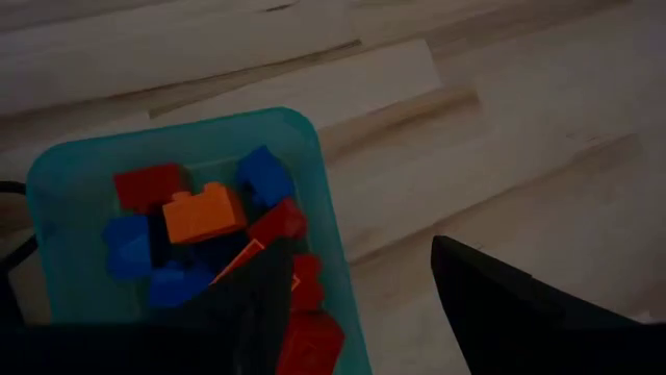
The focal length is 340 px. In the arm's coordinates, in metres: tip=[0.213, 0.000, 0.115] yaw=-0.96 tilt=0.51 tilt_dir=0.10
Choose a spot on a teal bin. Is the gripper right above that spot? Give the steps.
Teal bin: at (324, 198)
Where the gripper would land: (307, 236)
Error right in the picture ~ 0.001 m
Error up in the picture ~ 0.021 m
Picture right, in the arm's axes = (cos(yaw), sin(yaw)) = (cos(-0.96), sin(-0.96)) = (0.574, -0.819)
Picture up, in the arm's axes = (-sin(yaw), cos(yaw)) = (0.819, 0.574)
Move = error right * picture right + error up * picture up = 0.001 * (0.574, -0.819) + 0.021 * (0.819, 0.574) = (0.018, 0.011) m
Goal = tip + move = (0.213, 0.000) + (0.018, 0.011) = (0.231, 0.011) m
Distance to move = sqrt(0.018**2 + 0.011**2) = 0.021 m
Lined up (within 0.02 m)? 0.021 >= 0.02, so no
